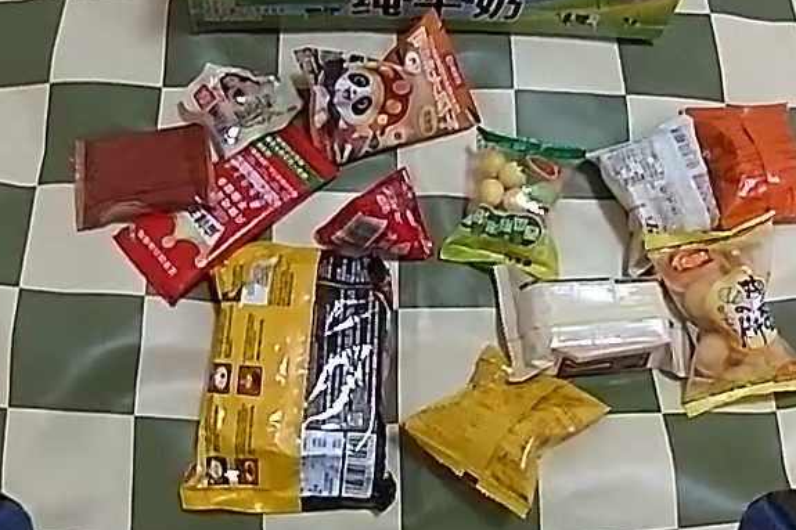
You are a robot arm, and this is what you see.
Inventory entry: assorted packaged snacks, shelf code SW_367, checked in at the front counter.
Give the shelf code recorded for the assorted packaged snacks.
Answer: The shelf code recorded is SW_367.
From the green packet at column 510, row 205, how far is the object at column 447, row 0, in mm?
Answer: 140
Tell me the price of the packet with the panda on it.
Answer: Can't tell from the photo
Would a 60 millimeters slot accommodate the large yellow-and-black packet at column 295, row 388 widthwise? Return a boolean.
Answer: False
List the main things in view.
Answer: Assorted snack packets, a green box, a checkered surface
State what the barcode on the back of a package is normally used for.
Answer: Scanning to identify the product
